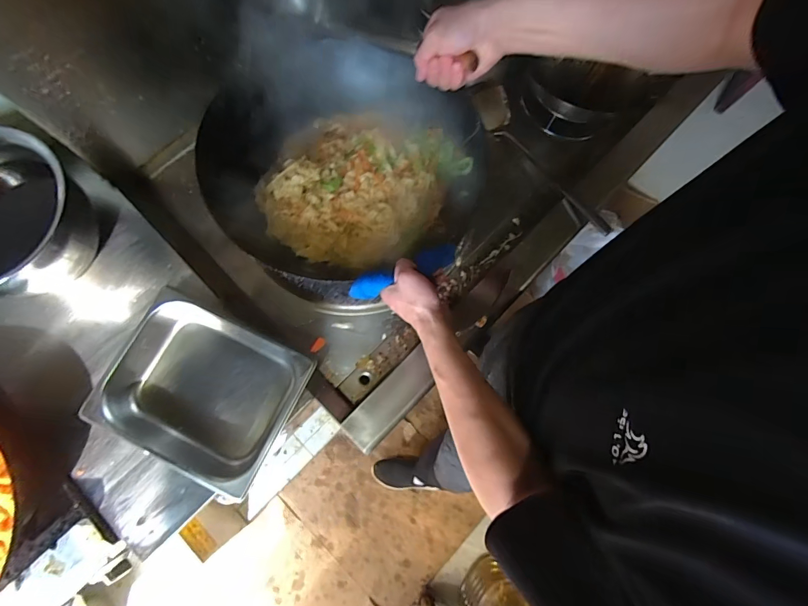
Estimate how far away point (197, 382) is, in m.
0.66
